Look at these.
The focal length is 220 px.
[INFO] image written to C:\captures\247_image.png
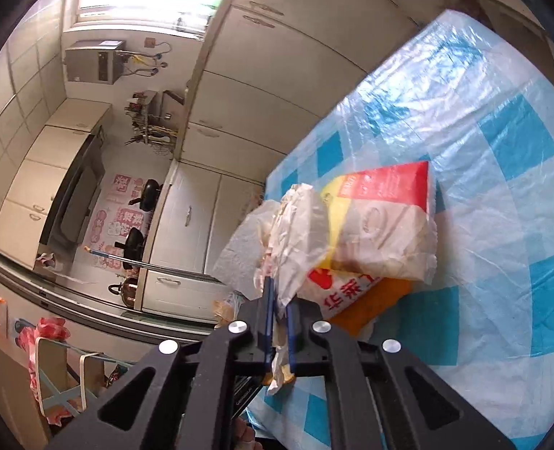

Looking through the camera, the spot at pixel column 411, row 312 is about 14 centimeters away.
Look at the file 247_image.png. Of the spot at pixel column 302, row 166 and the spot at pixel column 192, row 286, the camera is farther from the spot at pixel column 192, row 286.
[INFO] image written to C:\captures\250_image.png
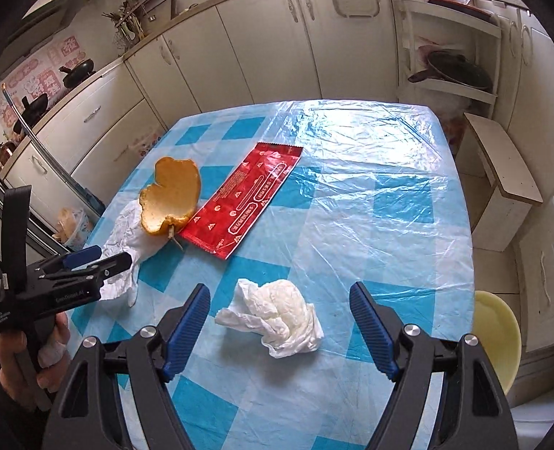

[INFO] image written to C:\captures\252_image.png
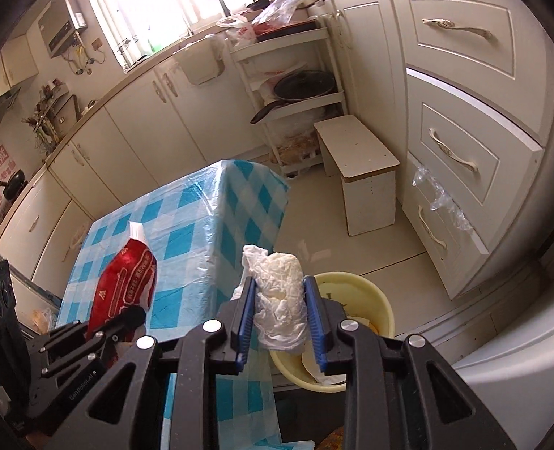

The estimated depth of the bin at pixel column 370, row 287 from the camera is 35 centimeters.
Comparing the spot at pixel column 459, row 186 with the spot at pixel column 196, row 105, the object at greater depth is the spot at pixel column 196, row 105.
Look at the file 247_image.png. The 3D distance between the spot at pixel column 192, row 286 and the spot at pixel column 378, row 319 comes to 115 centimeters.
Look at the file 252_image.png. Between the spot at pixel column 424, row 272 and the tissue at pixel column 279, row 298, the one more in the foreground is the tissue at pixel column 279, row 298.
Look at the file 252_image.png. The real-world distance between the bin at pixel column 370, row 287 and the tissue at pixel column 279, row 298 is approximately 30 centimeters.
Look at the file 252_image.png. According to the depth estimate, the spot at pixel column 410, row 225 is 67 centimeters from the camera.
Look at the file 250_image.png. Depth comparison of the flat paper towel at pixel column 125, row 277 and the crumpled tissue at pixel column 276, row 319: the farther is the flat paper towel.
